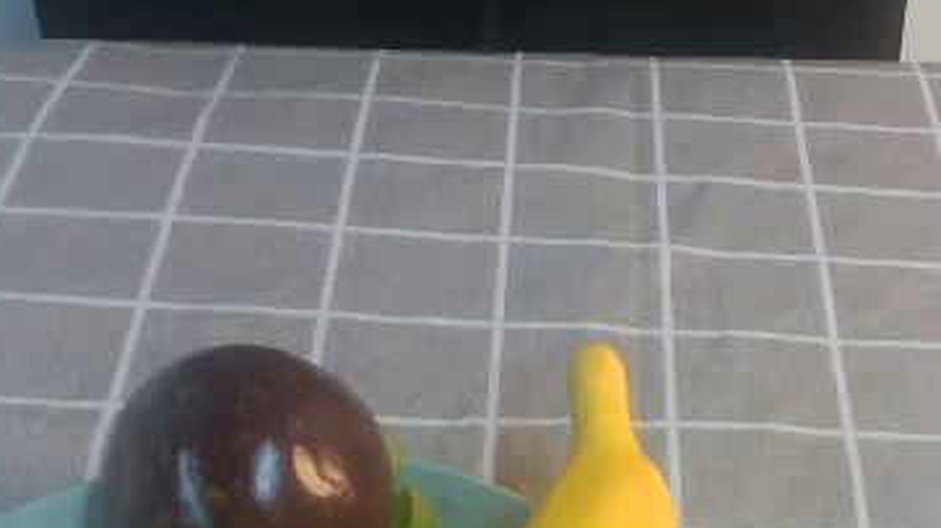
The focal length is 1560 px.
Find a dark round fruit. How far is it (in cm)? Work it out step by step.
Location: (248, 482)
Endpoints: (100, 487), (391, 487)
Size in the image = 391 - 100 = 291 px
True size ≈ 6.1 cm
Depth = focal length * true size / size in the image = 1560 * 6.1 / 291 = 32.7 cm
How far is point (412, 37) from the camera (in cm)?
62.1
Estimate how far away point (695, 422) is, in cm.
43.5
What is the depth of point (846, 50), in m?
0.66
